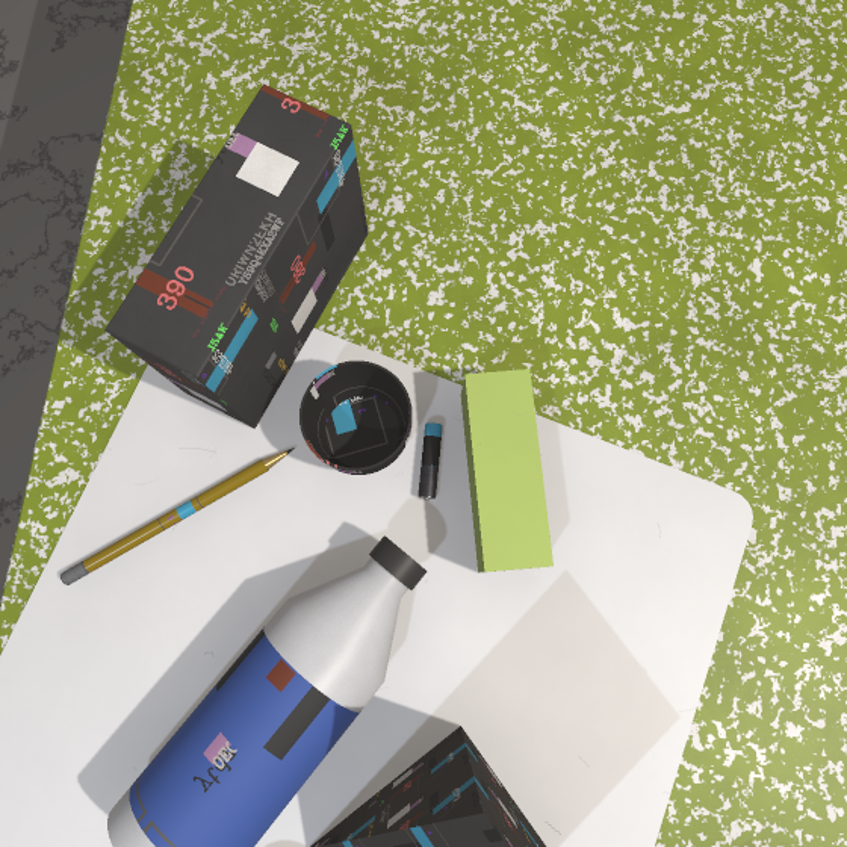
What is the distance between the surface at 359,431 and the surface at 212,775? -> 19.4 cm.
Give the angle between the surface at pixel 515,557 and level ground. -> 0°.
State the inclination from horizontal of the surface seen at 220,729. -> 26°.
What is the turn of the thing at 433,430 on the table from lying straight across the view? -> 84°.
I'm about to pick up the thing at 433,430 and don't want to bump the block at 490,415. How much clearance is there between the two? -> 1.3 cm.
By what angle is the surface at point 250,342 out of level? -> 90°.
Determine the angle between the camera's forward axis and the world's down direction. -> 12°.
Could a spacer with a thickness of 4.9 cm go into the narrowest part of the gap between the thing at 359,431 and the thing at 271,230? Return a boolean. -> False
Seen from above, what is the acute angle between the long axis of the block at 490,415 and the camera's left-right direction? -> 85°.
